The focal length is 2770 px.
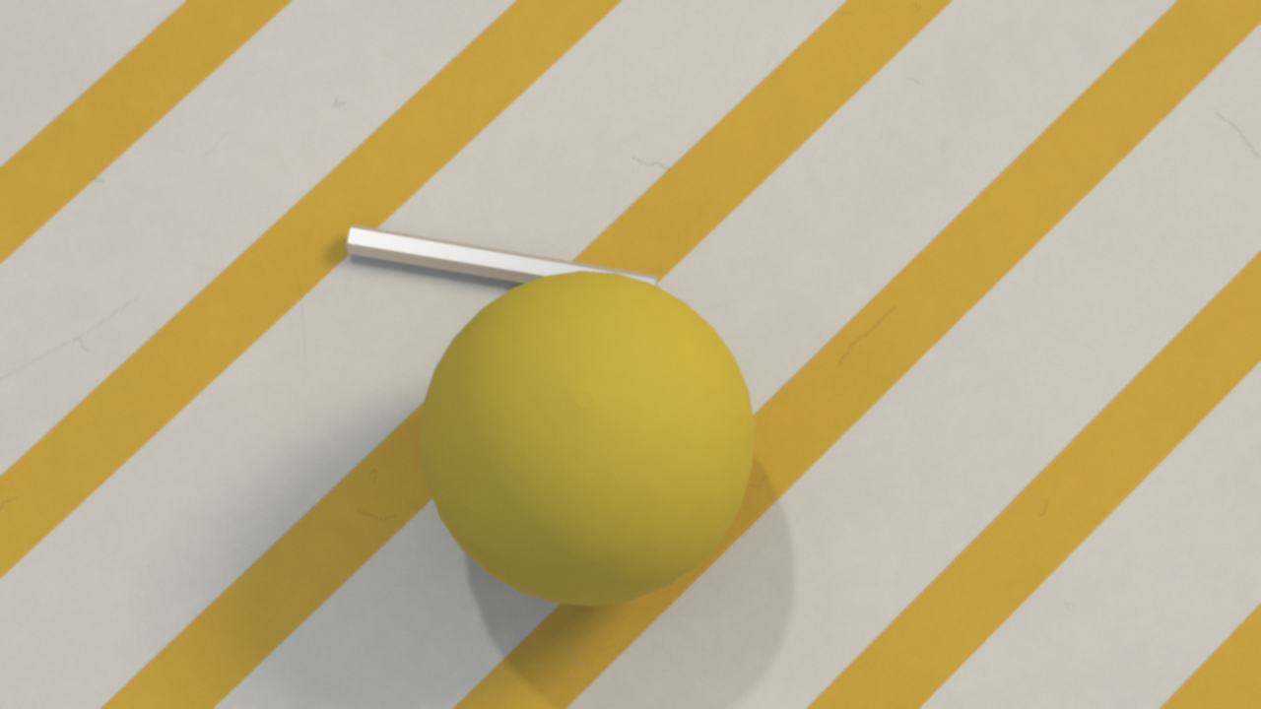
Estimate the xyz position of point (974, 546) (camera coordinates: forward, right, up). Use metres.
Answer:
(0.404, 0.050, -0.028)

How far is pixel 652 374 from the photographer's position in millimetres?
365

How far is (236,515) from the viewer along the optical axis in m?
0.406

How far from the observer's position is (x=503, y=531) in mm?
368

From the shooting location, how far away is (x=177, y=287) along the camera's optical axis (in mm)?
415

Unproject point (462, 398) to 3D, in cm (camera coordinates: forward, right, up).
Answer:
(37.0, -2.2, -0.6)

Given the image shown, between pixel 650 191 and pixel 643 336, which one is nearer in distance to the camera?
pixel 643 336

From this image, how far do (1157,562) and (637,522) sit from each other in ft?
0.280

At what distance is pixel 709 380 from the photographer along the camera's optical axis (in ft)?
1.217

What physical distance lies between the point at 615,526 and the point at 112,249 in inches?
3.91

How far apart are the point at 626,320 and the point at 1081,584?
83mm

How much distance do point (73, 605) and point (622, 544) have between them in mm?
88

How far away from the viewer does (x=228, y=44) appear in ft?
1.392

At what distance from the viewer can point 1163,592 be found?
15.85 inches

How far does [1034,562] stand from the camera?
1.325 ft

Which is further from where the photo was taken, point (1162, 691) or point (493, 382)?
point (1162, 691)
